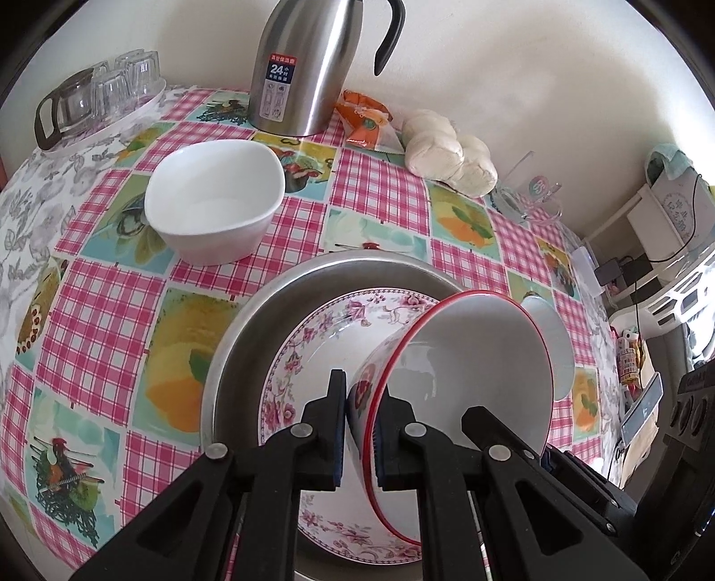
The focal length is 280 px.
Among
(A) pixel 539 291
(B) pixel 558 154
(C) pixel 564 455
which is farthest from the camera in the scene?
(B) pixel 558 154

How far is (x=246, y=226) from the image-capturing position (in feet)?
0.54

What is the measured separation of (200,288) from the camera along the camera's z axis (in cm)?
19.5

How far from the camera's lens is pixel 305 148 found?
1.013 ft

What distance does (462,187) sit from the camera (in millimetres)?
364

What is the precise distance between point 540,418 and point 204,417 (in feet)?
0.56

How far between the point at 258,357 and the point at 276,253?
0.404 feet

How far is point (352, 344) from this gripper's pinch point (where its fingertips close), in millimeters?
51

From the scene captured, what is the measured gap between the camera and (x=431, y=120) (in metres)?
0.32

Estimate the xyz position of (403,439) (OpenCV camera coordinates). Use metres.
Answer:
(0.014, 0.039, 0.074)

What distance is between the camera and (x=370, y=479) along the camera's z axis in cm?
7.1

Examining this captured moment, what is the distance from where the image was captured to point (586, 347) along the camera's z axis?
0.35 metres

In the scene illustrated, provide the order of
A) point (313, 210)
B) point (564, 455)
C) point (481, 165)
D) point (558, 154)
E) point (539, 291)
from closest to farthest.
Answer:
point (564, 455), point (313, 210), point (481, 165), point (539, 291), point (558, 154)

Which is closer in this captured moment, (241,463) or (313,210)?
(241,463)

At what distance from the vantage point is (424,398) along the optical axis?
0.14 meters

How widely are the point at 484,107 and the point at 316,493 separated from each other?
23.56 inches

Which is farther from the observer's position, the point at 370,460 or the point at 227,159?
the point at 227,159

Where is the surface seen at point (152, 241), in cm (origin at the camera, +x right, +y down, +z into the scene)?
(-18.6, -6.0, 19.4)

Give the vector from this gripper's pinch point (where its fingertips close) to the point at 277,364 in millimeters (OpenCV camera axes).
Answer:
(-40, -6, 4)

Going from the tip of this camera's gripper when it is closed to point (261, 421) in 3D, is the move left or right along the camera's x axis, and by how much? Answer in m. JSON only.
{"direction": "left", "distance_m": 0.045}

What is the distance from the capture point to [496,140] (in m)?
0.43

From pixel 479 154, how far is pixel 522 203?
134 millimetres

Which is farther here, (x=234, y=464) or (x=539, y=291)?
(x=539, y=291)

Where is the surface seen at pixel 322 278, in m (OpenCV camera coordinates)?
(-0.021, -0.018, 0.167)

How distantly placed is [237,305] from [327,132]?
29.8 centimetres

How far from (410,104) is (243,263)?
1.399ft

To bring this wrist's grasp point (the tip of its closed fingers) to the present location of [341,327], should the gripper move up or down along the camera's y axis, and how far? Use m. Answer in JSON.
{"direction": "up", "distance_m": 0.022}
